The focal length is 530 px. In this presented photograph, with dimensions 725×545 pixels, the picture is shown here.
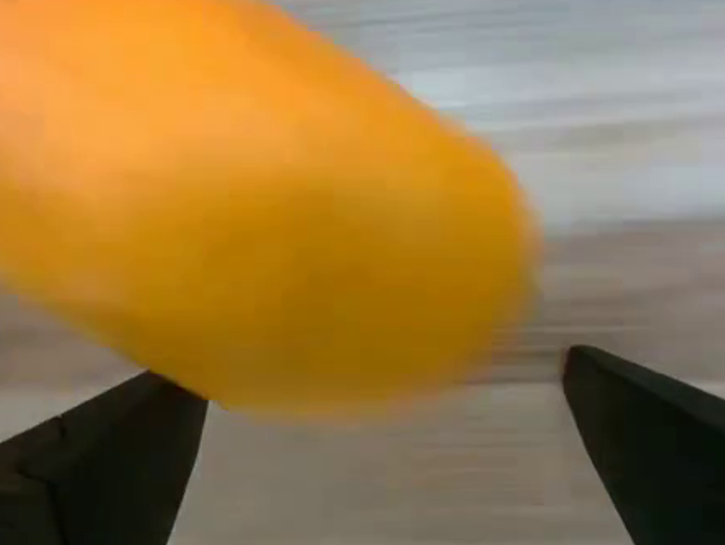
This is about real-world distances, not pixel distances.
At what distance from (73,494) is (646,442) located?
0.082 m

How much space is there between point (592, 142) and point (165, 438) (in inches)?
4.06

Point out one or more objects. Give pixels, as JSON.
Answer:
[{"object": "fruit", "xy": [203, 193]}]

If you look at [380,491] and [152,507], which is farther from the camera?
[380,491]

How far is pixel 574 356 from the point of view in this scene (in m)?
0.106

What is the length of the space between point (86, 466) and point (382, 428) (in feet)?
0.236

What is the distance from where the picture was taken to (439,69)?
0.118 metres

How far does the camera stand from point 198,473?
126mm

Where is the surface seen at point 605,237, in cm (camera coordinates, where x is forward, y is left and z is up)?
(11.8, -5.3, 0.7)

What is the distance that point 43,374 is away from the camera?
12.8 cm

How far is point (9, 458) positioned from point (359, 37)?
0.337 feet

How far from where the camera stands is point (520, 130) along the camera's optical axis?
0.118 meters

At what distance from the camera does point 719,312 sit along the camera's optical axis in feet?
0.384

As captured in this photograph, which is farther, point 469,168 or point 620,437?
point 469,168

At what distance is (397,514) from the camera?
0.405 ft

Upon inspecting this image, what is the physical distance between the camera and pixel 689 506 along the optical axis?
0.075 metres

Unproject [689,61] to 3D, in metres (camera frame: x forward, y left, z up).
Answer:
(0.114, -0.068, 0.044)
